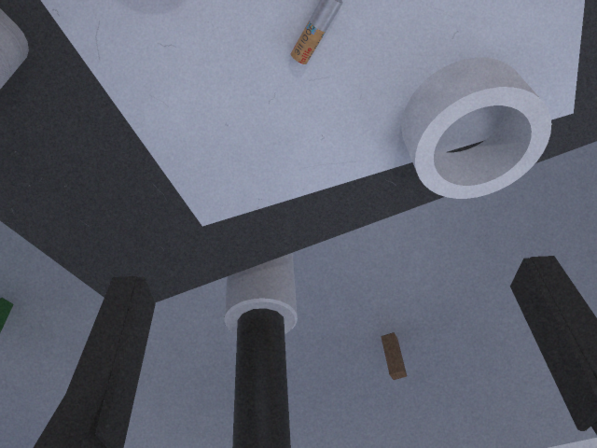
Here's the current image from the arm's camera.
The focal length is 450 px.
**How far does the roll of tape located at x=492, y=154 lie from the point of view of this shot? Give it in inches. Leave out the unit.**
15.7

**In order to align with the roll of tape located at x=492, y=154, should the arm translate left or right?**
right

**Left or right of the gripper: pixel x=553, y=91?**
right

**So is pixel x=452, y=65 left of the fingers, or right of them?**
right

